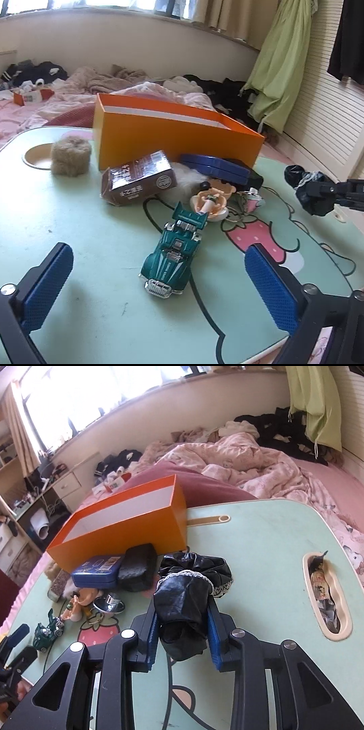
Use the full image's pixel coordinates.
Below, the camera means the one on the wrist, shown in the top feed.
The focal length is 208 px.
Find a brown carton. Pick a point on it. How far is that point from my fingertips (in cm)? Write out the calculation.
Where the fingertips would meet: pixel (157, 239), depth ≈ 13.1 cm
Brown carton: pixel (139, 183), depth ≈ 17.1 cm
Forward = object depth - fingertip depth = 17.1 - 13.1 = 4.0 cm
Right of the fingertips ≈ -1.5 cm
Down from the fingertips ≈ -3.7 cm
Distance = sqrt(forward^2 + right^2 + down^2) = sqrt(4.0^2 + (-1.5)^2 + (-3.7)^2) = 5.7 cm
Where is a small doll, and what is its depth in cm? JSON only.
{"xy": [211, 201], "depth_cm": 17.7}
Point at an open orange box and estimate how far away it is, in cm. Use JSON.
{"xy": [175, 139], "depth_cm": 23.4}
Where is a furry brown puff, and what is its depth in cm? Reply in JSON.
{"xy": [69, 158], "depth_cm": 19.3}
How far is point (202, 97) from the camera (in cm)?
84.3
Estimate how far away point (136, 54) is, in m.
1.206
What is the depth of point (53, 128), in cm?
31.9
